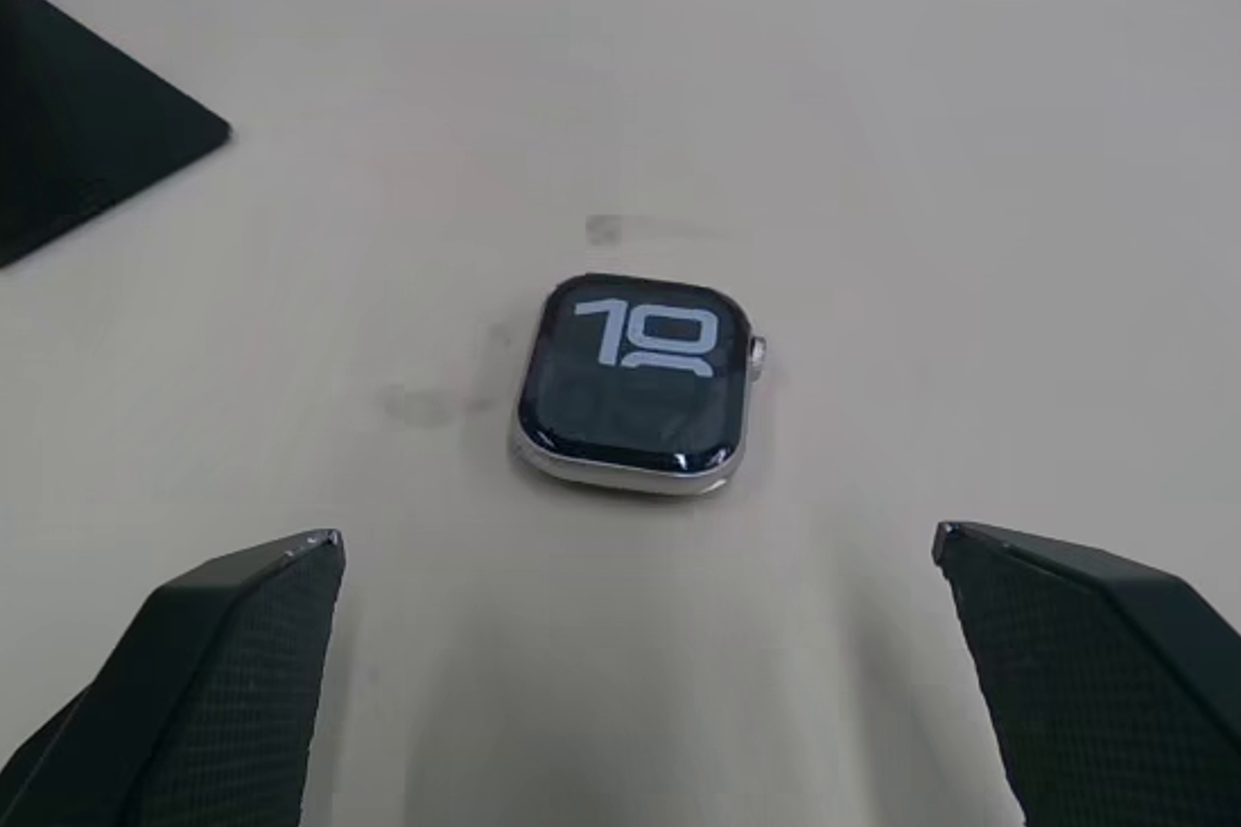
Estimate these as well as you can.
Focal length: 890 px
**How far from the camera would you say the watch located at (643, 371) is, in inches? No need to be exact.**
5 in.

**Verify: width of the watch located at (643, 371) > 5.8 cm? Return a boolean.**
False

